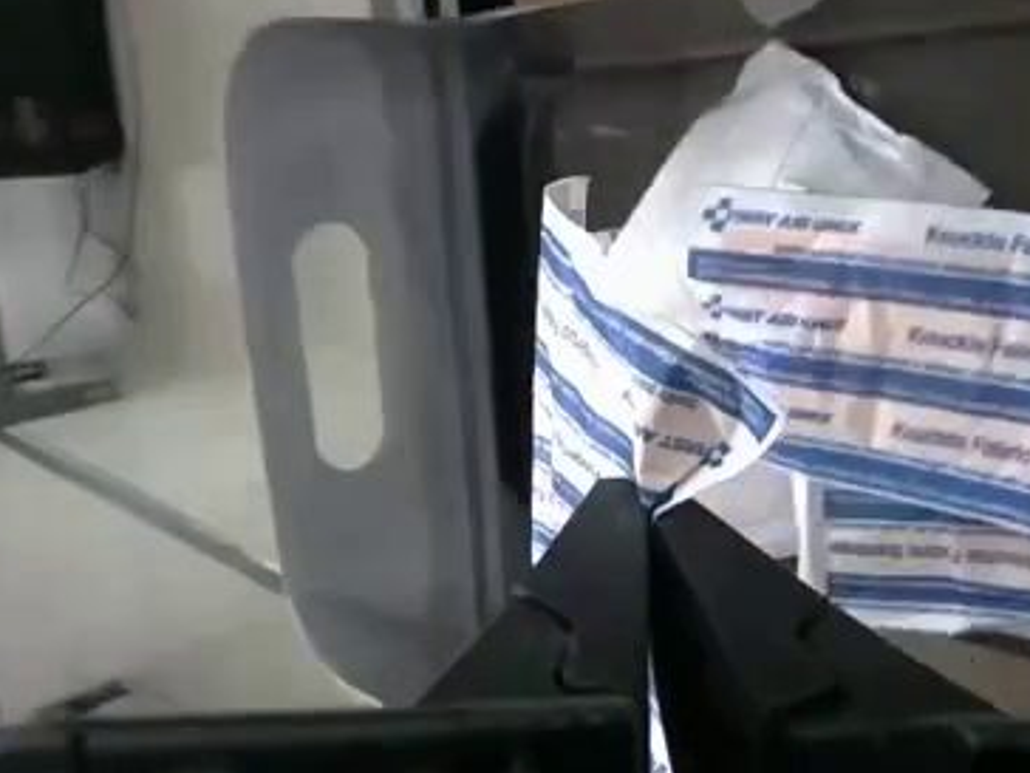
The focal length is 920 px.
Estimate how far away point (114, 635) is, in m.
3.138
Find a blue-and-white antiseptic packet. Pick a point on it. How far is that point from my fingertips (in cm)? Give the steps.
Where the fingertips would meet: pixel (656, 526), depth ≈ 11.0 cm
Blue-and-white antiseptic packet: pixel (974, 341), depth ≈ 15.7 cm
Ahead = object depth - fingertip depth = 15.7 - 11.0 = 4.7 cm
Right of the fingertips ≈ 5.9 cm
Down from the fingertips ≈ -2.3 cm
Distance = sqrt(ahead^2 + right^2 + down^2) = sqrt(4.7^2 + 5.9^2 + (-2.3)^2) = 7.9 cm
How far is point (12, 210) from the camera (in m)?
2.561
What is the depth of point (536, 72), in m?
0.226
